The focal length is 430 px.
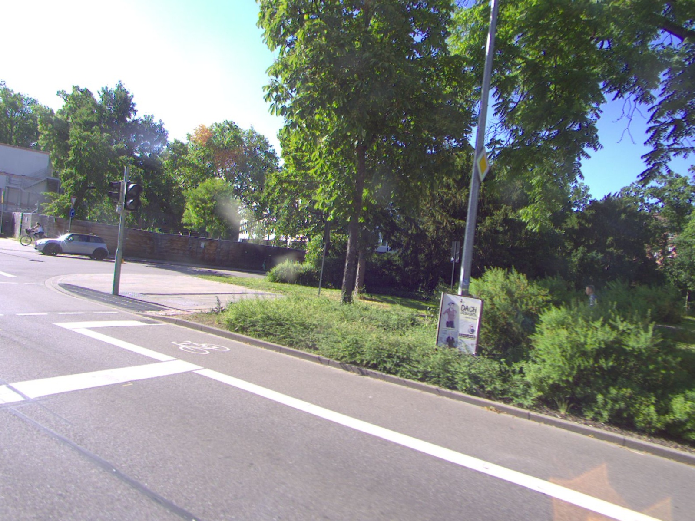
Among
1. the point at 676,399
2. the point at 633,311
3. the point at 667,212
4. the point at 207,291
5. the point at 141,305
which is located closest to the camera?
the point at 676,399

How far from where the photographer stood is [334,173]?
37.7 ft

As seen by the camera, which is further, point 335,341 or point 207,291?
point 207,291

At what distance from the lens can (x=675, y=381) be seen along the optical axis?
5442 mm

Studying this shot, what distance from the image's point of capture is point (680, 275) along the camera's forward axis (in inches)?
1923

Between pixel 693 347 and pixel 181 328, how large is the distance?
8877 mm

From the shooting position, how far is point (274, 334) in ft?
26.0

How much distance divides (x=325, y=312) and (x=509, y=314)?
12.5 ft

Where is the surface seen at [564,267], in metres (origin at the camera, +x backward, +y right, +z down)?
(-25.18, 12.55, 0.38)

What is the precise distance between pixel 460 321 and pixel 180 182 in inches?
2322

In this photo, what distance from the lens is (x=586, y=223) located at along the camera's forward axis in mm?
39476

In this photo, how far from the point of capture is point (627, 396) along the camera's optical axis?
534 cm

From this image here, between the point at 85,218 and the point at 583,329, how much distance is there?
35979mm

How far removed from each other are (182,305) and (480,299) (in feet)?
27.6

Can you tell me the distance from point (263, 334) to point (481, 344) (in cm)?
393

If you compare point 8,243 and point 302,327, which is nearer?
point 302,327

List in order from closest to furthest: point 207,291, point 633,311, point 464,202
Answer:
1. point 633,311
2. point 207,291
3. point 464,202

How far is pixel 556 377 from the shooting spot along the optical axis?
575 cm

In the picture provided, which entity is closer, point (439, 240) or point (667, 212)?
point (439, 240)

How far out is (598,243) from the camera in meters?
37.8

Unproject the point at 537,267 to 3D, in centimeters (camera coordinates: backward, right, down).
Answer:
(-2599, 1139, 40)

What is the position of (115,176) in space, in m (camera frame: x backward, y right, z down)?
(-31.17, -16.98, -5.96)

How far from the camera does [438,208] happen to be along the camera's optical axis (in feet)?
86.5
